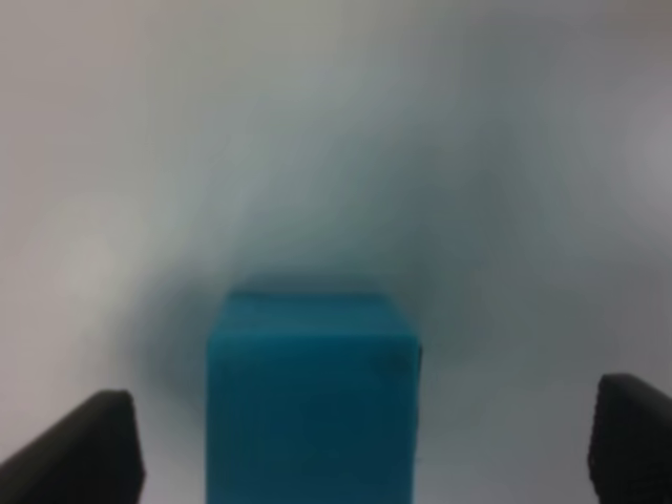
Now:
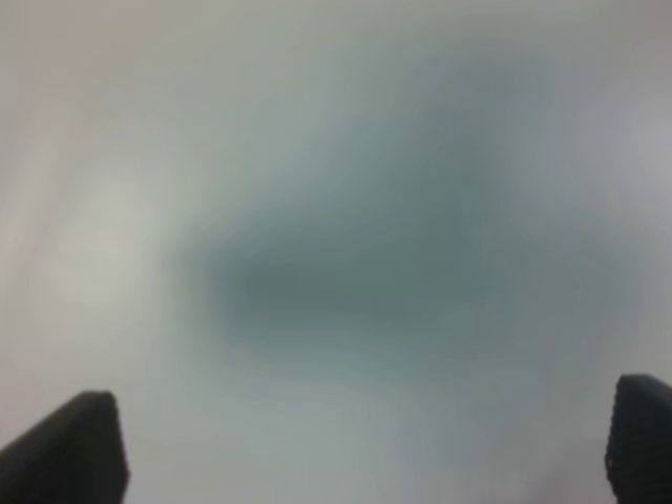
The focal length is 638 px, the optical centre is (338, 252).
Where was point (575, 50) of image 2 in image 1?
out of view
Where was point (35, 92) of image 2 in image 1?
out of view
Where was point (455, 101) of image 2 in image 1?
out of view
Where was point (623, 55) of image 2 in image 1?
out of view
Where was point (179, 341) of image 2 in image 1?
out of view
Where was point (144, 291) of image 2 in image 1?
out of view
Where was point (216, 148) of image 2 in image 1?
out of view
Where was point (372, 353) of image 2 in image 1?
out of view
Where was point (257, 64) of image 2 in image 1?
out of view
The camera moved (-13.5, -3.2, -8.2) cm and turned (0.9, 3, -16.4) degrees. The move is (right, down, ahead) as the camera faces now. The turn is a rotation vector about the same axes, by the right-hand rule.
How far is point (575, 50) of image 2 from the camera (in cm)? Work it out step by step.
Same point in image 1: out of view, so can't triangulate
Depth by eye ≈ 21.1 cm
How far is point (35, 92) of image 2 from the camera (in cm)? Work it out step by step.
Same point in image 1: out of view, so can't triangulate
Depth by eye ≈ 19.6 cm
